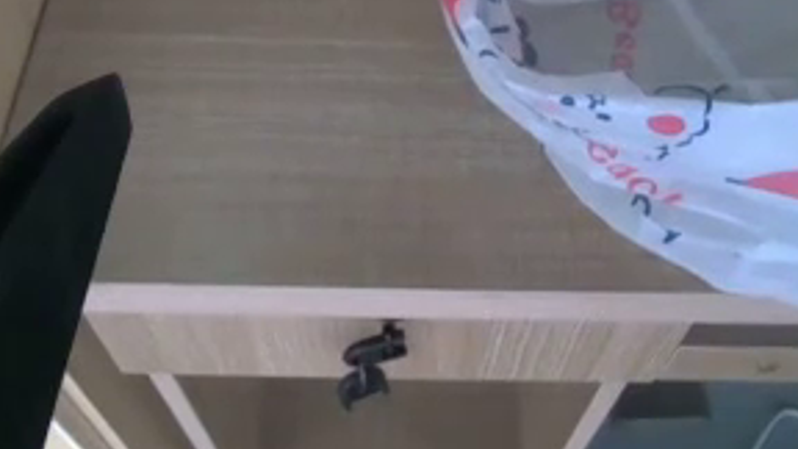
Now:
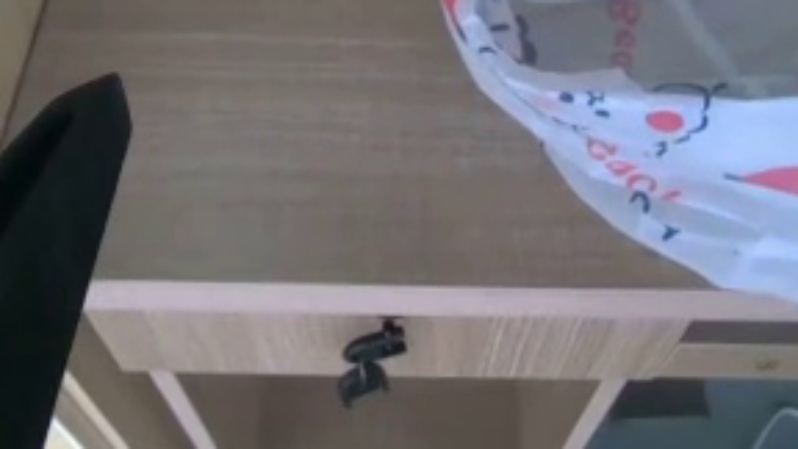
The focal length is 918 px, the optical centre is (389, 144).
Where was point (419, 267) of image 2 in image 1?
[420, 270]
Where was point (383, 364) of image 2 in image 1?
[384, 367]
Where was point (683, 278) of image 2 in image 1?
[684, 281]
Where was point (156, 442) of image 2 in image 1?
[156, 443]
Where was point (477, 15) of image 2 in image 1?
[478, 17]
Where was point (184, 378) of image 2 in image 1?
[184, 380]
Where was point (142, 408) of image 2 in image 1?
[142, 411]
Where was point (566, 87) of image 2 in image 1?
[567, 90]
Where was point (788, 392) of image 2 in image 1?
[788, 394]
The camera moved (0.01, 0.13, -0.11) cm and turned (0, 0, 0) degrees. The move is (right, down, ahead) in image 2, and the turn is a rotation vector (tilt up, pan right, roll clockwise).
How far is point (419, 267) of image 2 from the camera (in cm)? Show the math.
In image 1: (420, 270)
Lens distortion: small
Without the rotation = (420, 270) rotated by (0, 0, 0) degrees = (420, 270)
Shift in y = 270 − 267 = 3 px, too small to triangulate
Depth by eye ≈ 38.7 cm
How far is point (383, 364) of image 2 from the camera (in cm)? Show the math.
In image 1: (384, 367)
Lens distortion: small
Without the rotation = (384, 367) rotated by (0, 0, 0) degrees = (384, 367)
Shift in y = 367 − 364 = 3 px, too small to triangulate
Depth by eye ≈ 48.2 cm
